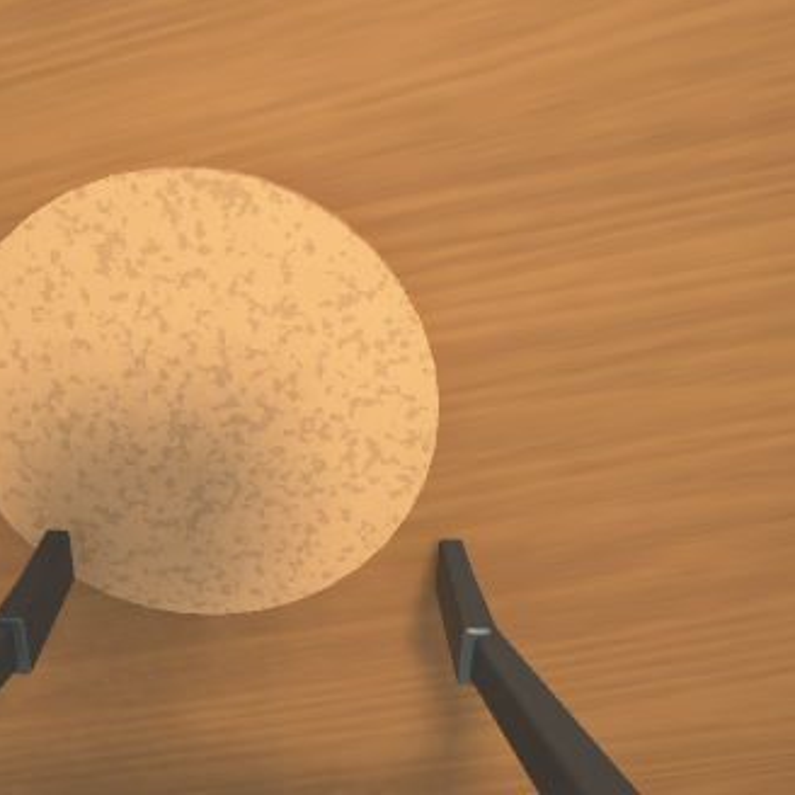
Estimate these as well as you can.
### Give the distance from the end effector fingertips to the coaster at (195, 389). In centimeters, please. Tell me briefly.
4.3 centimetres from the fingertips.

